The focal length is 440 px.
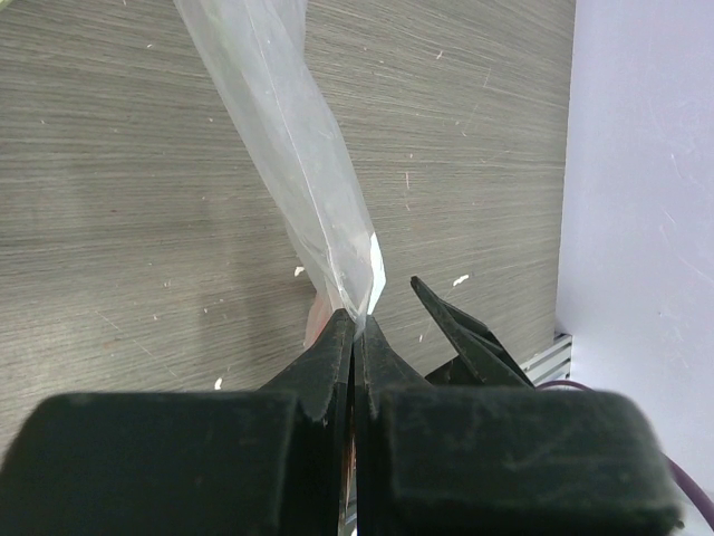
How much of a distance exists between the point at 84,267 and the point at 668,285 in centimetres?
74.9

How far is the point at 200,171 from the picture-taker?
295mm

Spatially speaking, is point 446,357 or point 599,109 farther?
point 599,109

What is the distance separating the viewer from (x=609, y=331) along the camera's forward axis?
2.393 feet

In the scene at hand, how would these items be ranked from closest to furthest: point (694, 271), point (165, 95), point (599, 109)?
point (165, 95) → point (694, 271) → point (599, 109)

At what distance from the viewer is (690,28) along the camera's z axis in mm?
592

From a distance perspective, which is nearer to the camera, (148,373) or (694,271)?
(148,373)

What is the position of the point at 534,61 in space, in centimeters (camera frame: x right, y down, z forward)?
(23.9, -28.0, 58.3)

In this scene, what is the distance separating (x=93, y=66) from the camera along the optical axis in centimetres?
24.5

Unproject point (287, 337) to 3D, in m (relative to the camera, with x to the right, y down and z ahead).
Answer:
(-0.058, 0.055, 0.360)

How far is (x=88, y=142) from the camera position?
248 millimetres

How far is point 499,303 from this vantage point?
59.3 cm

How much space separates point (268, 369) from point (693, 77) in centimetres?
68.2

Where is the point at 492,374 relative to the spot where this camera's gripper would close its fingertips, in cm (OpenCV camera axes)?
(7.9, 4.2, 9.8)

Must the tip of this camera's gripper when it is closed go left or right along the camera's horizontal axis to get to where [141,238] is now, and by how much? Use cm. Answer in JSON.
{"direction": "left", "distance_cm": 13.4}

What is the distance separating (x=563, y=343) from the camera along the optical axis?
2.516 ft

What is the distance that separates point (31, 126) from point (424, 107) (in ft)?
1.09

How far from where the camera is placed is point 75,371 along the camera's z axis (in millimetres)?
258

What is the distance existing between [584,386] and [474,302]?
38.5 centimetres

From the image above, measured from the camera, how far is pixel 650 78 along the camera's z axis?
24.82 inches

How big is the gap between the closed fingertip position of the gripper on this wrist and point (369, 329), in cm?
2.8

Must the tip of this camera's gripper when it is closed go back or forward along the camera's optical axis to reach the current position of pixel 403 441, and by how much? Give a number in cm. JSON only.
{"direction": "back", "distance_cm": 11.6}

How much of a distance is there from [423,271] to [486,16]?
30.4cm

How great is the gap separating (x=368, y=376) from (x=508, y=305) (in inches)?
22.19

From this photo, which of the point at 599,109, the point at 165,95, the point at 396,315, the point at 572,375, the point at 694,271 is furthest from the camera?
the point at 572,375

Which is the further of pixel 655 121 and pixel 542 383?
pixel 542 383

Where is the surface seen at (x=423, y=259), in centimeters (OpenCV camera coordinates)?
(7.0, -1.1, 46.9)
